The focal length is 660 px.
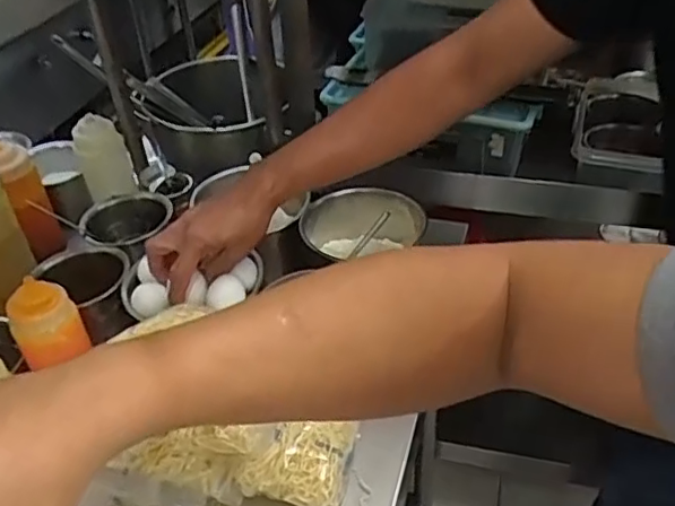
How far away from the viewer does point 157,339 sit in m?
0.313

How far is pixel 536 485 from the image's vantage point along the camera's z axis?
148.9 centimetres

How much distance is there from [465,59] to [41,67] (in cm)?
187.5

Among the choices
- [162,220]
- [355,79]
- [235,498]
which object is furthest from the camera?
[355,79]

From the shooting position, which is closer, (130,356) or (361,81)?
(130,356)

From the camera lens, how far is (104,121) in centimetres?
93.1

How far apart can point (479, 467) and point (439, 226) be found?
745 mm

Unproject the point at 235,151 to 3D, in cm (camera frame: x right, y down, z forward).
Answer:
(-15.8, -15.7, 104.0)

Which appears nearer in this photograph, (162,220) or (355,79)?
(162,220)

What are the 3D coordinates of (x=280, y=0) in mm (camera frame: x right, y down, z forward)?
(-75, -338, 892)

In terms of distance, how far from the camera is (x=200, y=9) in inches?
108.15

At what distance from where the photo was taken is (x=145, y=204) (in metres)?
0.913

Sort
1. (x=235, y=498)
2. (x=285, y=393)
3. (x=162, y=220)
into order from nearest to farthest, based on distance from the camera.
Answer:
(x=285, y=393)
(x=235, y=498)
(x=162, y=220)

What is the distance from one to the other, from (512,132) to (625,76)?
16.91 inches

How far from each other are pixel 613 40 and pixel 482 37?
477 millimetres

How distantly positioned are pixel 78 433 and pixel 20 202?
2.312 ft

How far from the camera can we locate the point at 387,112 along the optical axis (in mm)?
735

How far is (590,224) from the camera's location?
97.8 cm

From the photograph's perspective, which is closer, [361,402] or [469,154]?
[361,402]

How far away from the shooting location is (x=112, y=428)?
28.5 centimetres

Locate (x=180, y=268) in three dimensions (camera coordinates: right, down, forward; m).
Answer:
(-0.162, 0.016, 0.693)

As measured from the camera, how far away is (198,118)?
1145 millimetres

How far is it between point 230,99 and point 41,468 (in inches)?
40.62
